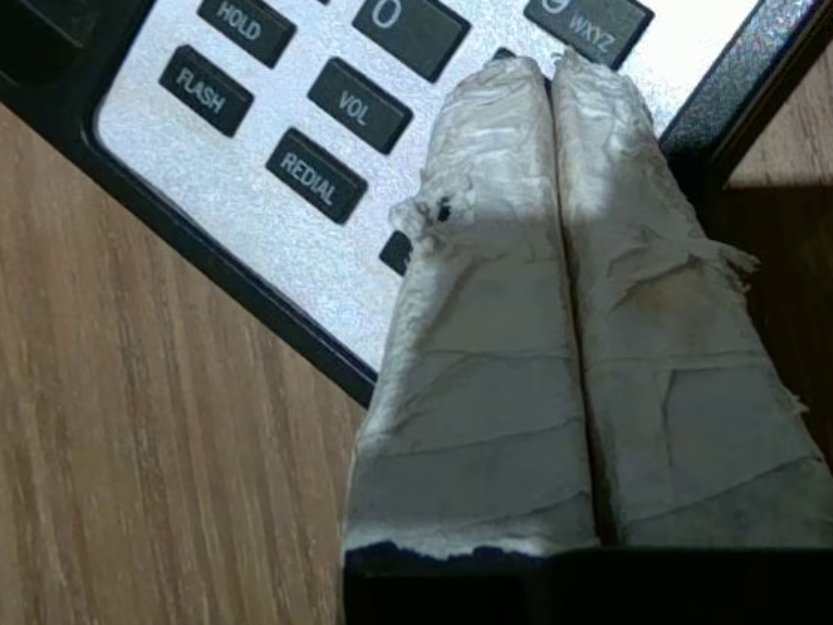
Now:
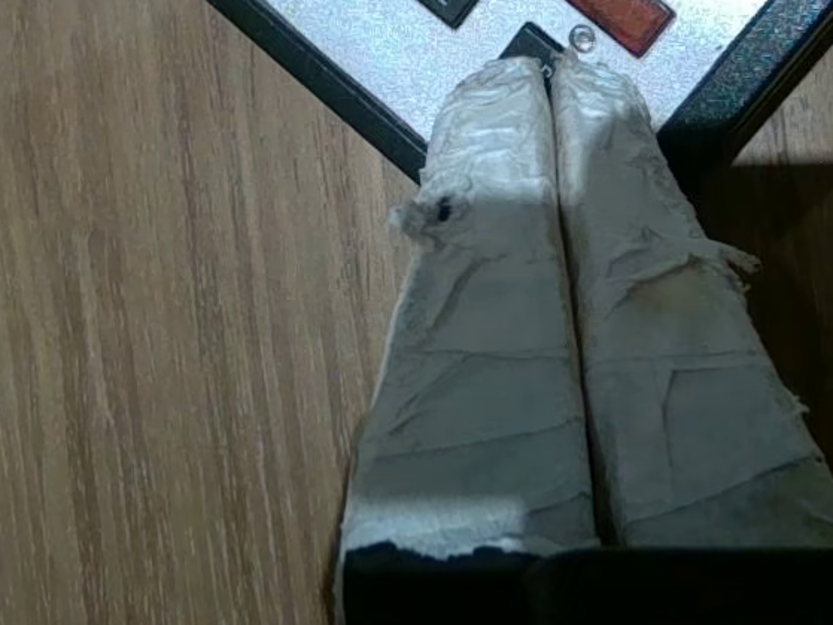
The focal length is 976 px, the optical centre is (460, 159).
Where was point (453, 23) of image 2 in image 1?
[339, 219]
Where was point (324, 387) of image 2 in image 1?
[261, 543]
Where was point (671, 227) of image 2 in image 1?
on the gripper
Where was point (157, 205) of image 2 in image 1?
[97, 372]
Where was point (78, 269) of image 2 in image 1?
[27, 436]
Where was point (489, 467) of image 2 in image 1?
on the gripper
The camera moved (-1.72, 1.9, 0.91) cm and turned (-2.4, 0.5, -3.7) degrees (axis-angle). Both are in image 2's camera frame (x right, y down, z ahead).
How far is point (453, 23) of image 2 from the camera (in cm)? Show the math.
Match in image 1: (339, 219)
Lens distortion: small
Corrected for the turn = (339, 219) rotated by (2.4, -0.5, 3.7) degrees = (328, 170)
Disparity in y = 170 - 23 = 147 px
Pixels from centre = 170 - 159 = 11 px
Depth = (focal length * move down - pixels from centre * move ahead) / disparity = (976 * 1.9 - 11 * 0.91) / 147 = (1854.4 - 10.01) / 147 = 1844.39 / 147 = 12.5 cm
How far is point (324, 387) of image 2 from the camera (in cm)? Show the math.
Match in image 1: (261, 543)
Lens distortion: small
Corrected for the turn = (261, 543) rotated by (2.4, -0.5, 3.7) degrees = (232, 484)
Disparity in y = 484 - 387 = 97 px
Pixels from centre = 484 - 159 = 325 px
Depth = (focal length * move down - pixels from centre * move ahead) / disparity = (976 * 1.9 - 325 * 0.91) / 97 = (1854.4 - 295.75) / 97 = 1558.65 / 97 = 16.1 cm
